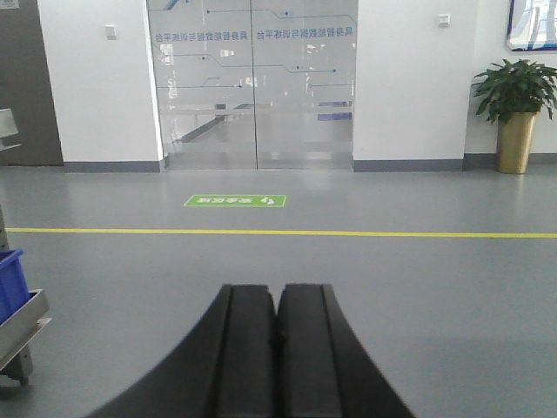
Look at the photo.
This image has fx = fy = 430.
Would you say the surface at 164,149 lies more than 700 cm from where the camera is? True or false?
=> false
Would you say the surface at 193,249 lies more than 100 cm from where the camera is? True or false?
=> true
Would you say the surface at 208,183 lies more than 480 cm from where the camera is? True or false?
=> false
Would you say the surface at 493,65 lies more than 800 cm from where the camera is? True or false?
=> false
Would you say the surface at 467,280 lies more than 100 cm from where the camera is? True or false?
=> true
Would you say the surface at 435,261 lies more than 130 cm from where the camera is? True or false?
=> true
